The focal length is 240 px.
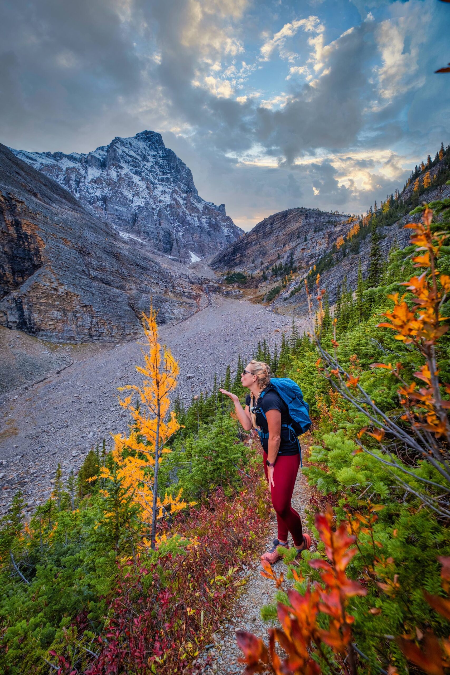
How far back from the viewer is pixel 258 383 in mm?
2715

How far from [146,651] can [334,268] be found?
200 ft

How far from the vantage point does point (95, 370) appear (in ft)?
113

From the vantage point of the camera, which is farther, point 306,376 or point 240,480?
point 306,376

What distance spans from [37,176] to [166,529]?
75658 millimetres

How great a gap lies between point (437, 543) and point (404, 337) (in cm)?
130

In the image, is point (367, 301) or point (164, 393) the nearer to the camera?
point (164, 393)

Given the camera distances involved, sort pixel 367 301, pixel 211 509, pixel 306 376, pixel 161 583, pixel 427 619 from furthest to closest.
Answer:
pixel 367 301 > pixel 306 376 > pixel 211 509 > pixel 161 583 > pixel 427 619

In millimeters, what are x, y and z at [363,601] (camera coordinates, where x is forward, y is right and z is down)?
(1336, 768, 1462)

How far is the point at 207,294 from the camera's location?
73312mm

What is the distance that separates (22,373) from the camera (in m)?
32.3

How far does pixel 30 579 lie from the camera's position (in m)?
4.30

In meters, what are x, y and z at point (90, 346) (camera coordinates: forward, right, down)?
(41.62, -23.24, 1.52)

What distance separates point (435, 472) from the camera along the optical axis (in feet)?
6.03

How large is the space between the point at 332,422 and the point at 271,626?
10.3 feet

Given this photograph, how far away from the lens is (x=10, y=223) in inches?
1559

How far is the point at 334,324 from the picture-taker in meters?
1.90

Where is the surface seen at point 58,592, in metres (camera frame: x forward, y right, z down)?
(2.86, -1.97, 3.02)

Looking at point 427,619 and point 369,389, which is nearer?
point 427,619

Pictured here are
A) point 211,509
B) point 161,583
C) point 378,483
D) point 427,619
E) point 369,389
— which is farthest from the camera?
point 211,509

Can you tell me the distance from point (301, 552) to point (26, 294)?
50.6 m

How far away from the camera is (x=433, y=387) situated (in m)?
1.07

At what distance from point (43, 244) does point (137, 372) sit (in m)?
30.7
